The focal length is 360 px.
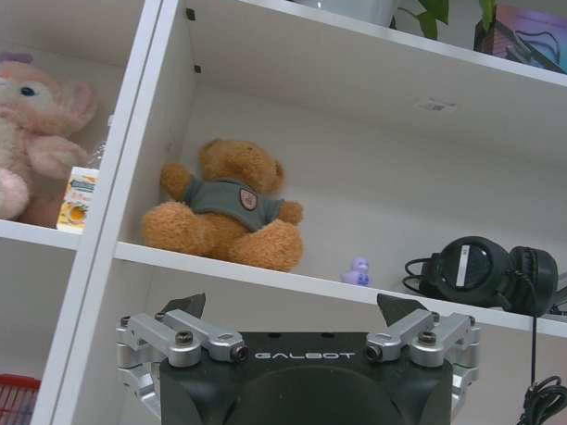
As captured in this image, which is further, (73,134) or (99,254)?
(73,134)

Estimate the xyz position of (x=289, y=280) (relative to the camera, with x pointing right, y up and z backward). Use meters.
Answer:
(0.007, -0.076, -0.408)

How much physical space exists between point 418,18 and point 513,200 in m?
0.406

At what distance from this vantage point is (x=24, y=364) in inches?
22.05

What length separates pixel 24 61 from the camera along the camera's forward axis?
0.560m

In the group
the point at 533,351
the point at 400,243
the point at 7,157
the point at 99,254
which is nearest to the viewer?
the point at 99,254

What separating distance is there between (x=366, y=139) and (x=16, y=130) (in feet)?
1.920

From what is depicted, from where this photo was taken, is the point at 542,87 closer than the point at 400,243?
Yes

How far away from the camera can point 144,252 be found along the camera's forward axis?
39.1 centimetres

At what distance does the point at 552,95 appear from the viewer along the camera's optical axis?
544 mm

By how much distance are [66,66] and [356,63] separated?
515 mm

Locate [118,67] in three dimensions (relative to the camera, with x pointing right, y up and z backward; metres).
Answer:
(-0.304, 0.268, -0.660)

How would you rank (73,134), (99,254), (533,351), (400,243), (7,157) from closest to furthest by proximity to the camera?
1. (99,254)
2. (533,351)
3. (7,157)
4. (73,134)
5. (400,243)

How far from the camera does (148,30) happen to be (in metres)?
0.435

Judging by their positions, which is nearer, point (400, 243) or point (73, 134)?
point (73, 134)

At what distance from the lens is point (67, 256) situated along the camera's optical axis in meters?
0.594

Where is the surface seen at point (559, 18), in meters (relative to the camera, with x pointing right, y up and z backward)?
(0.462, 0.327, -0.622)

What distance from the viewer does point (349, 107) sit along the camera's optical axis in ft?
2.220

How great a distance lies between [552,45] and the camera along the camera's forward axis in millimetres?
608

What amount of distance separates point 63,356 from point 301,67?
0.506 meters

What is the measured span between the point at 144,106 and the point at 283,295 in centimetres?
38.8

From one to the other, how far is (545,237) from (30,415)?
96.9 centimetres

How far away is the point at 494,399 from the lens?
2.212 feet
